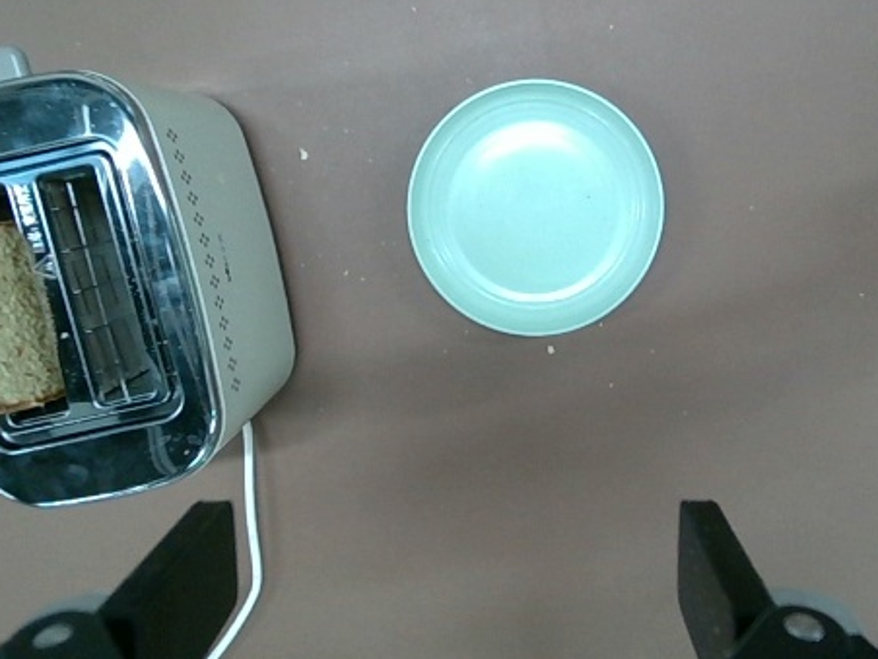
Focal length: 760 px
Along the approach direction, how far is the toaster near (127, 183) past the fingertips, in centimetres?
26.4

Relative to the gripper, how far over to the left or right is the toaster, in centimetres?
left: 20.4

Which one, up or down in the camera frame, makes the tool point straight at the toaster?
up

